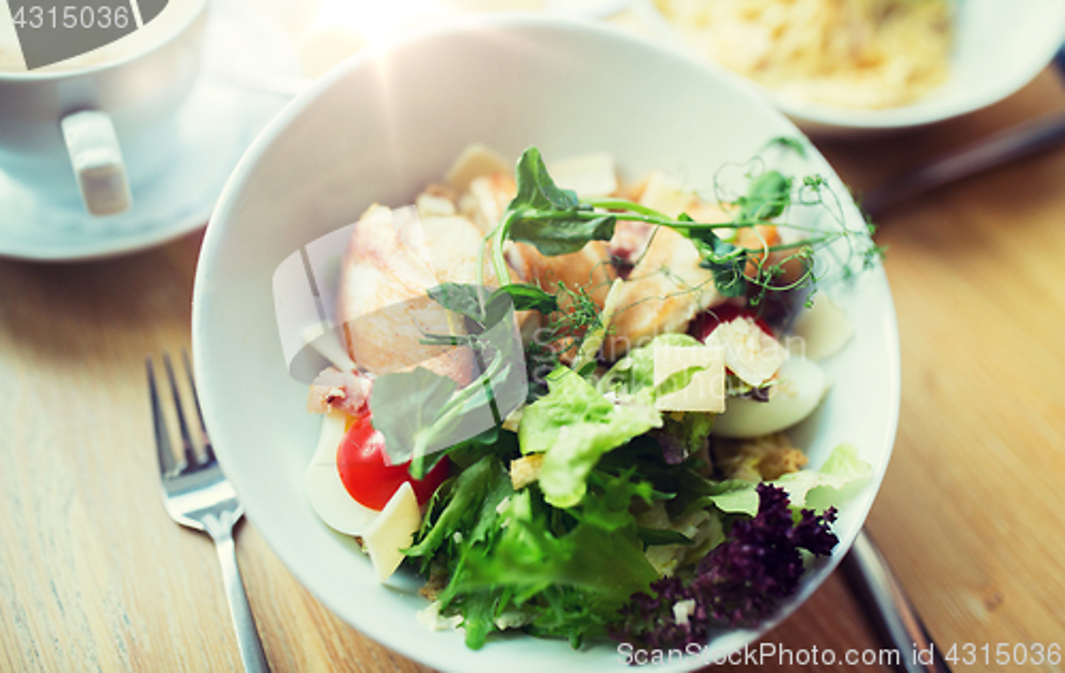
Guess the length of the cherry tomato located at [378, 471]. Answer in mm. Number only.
32
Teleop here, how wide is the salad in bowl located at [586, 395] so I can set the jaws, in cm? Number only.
16.1
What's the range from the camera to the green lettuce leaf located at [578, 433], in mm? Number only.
235
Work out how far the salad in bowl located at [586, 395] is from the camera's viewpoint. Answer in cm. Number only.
25.1
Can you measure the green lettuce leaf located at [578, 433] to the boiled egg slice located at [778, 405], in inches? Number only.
3.5
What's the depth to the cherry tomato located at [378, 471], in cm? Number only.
26.3
